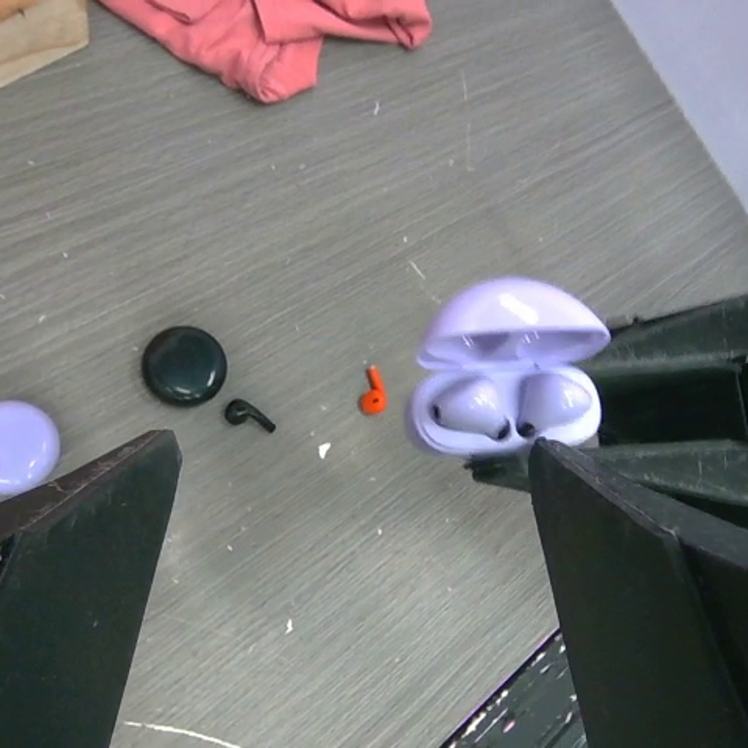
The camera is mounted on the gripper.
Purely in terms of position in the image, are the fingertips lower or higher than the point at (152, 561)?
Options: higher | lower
higher
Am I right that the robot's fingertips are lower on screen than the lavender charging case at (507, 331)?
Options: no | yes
yes
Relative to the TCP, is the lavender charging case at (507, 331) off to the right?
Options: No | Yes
Yes
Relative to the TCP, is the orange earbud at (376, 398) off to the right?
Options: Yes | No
Yes
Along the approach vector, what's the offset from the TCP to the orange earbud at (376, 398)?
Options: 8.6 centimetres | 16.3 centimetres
16.3 centimetres
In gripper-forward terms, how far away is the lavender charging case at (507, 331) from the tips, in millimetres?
12 millimetres.
